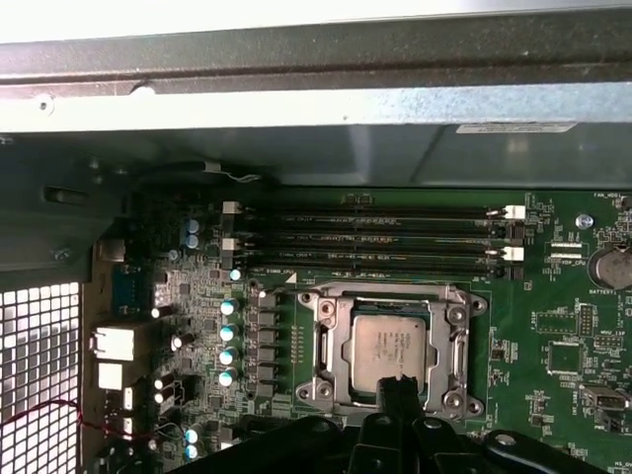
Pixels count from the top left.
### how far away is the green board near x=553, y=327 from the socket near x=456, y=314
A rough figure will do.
Somewhere around 5 cm.

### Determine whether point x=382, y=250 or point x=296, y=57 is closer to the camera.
Point x=296, y=57 is the nearer one.

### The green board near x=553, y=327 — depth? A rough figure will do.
That's 20 cm.

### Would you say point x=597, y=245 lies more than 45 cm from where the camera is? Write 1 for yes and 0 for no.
0

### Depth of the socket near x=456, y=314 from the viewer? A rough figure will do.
Roughly 21 cm from the viewpoint.

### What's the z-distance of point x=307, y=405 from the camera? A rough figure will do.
About 22 cm.

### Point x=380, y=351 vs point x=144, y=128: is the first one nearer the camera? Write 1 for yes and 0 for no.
0

